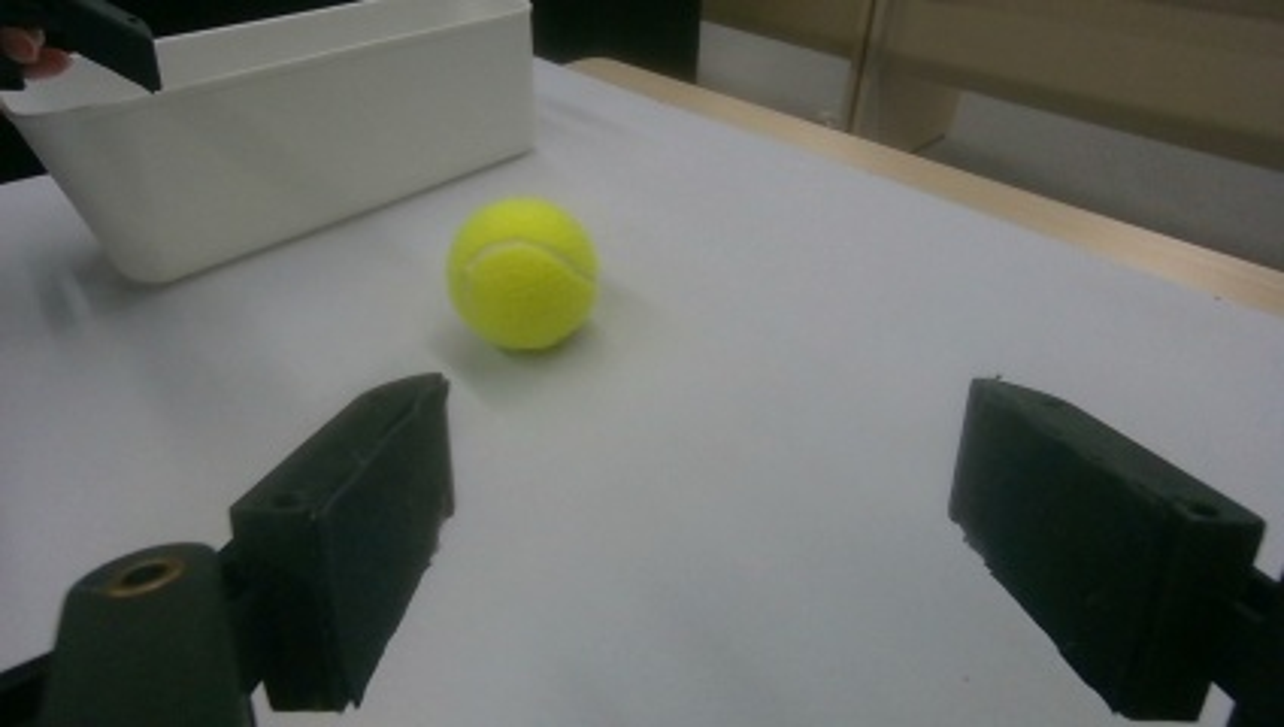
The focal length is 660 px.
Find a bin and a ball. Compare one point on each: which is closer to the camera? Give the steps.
Bin: at (304, 137), depth ≈ 35.8 cm
Ball: at (522, 274), depth ≈ 26.7 cm
Comparison: 26.7 < 35.8
Answer: ball
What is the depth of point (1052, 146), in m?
2.156
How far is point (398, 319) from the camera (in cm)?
32.8
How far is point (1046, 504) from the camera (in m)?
0.079
